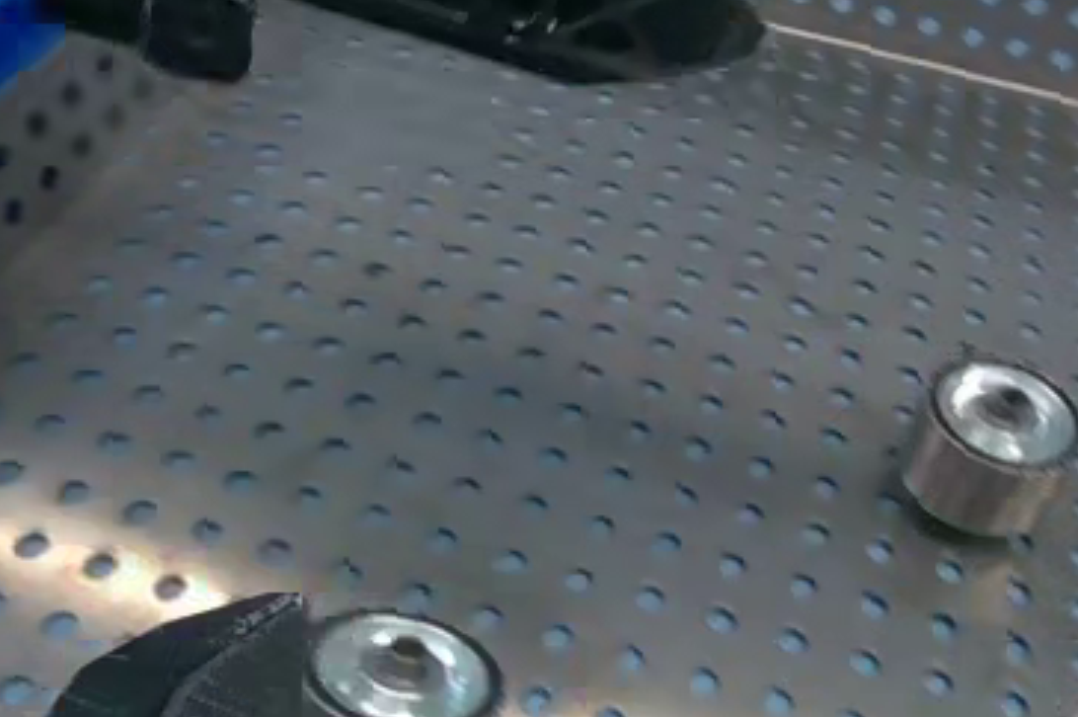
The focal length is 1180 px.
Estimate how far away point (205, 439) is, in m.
0.27
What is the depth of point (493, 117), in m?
0.38
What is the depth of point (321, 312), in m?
0.31
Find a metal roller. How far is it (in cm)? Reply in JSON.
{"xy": [990, 451], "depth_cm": 26.8}
